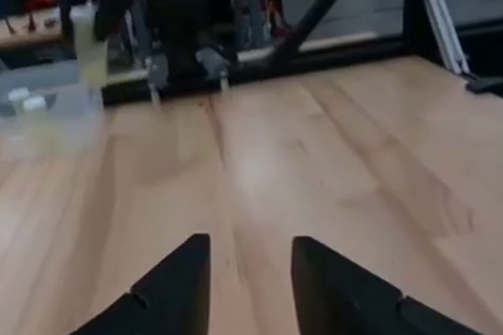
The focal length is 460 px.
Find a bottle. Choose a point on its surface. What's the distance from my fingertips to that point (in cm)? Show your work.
Where the fingertips would meet: at (260, 262), depth ≈ 11.0 cm
Bottle: at (89, 47), depth ≈ 37.8 cm
Ahead = object depth − fingertip depth = 37.8 − 11.0 = 26.8 cm
Right of the fingertips ≈ -11.6 cm
Down from the fingertips ≈ -12.9 cm
Total distance = √(ahead² + right² + down²) = √(26.8² + (-11.6)² + (-12.9)²) = 31.9 cm
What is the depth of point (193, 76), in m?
0.712
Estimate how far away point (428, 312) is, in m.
0.069
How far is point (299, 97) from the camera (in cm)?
63.3
